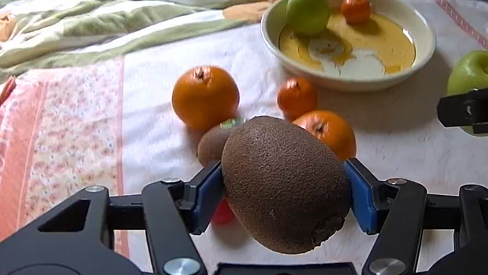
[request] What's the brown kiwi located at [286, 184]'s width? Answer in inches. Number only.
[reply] 1.8
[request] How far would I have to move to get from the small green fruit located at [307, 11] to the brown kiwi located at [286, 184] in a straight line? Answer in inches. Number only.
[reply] 11.9
